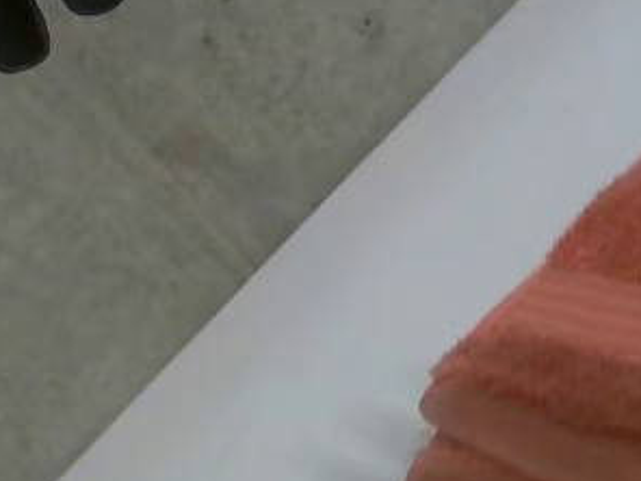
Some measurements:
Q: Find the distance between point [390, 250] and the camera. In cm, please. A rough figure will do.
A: The camera is 47 cm from point [390, 250].
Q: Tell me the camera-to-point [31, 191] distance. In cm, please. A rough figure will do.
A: Looks like 59 cm.
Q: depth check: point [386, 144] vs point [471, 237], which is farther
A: I think point [386, 144].
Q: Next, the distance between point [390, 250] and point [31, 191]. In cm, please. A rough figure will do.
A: Looks like 27 cm.
